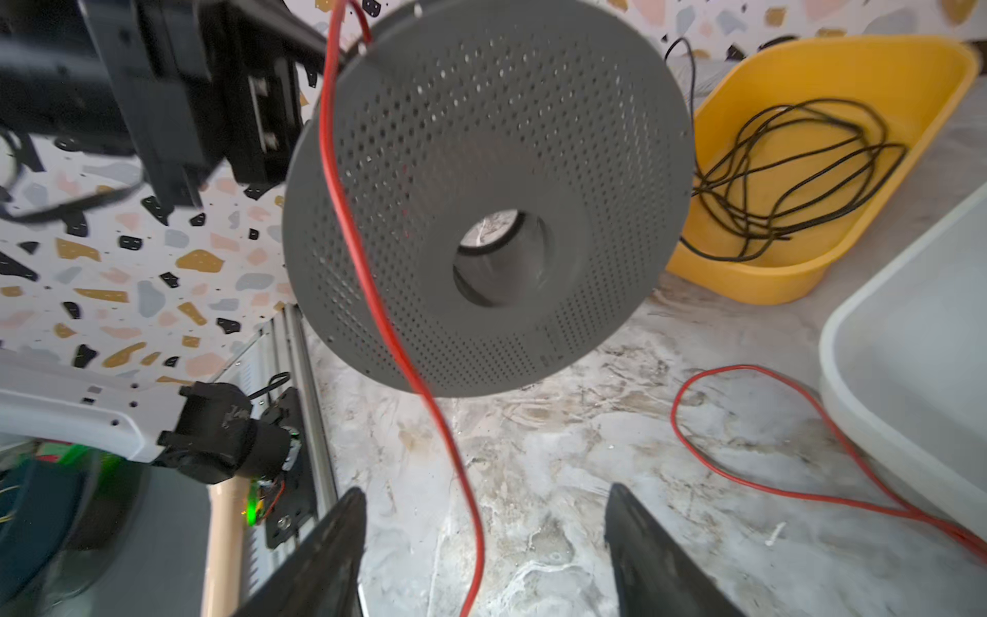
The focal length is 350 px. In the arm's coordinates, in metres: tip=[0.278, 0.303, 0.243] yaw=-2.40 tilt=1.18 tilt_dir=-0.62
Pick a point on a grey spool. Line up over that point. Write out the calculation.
Grey spool: at (505, 104)
Where the gripper would land: (623, 558)
Gap right in the picture ≈ 0.030 m (measured in the arm's xy plane; from this camera angle, the point appears left of the landing spot)
Gap up in the picture ≈ 0.117 m
Picture right, in the arm's axes = (cos(yaw), sin(yaw)) = (cos(-2.40), sin(-2.40)) = (-0.737, -0.675)
Picture up, in the arm's axes = (-sin(yaw), cos(yaw)) = (0.675, -0.737)
Move = gap right × picture right + gap up × picture up = 0.030 × (-0.737, -0.675) + 0.117 × (0.675, -0.737) = (0.057, -0.106) m
New position = tip + move = (0.278, 0.303) + (0.057, -0.106) = (0.335, 0.197) m
Distance to move = √(0.057² + (-0.106)²) = 0.120 m
Lined up before the move (within 0.02 m)? 0.120 ≥ 0.02, so no
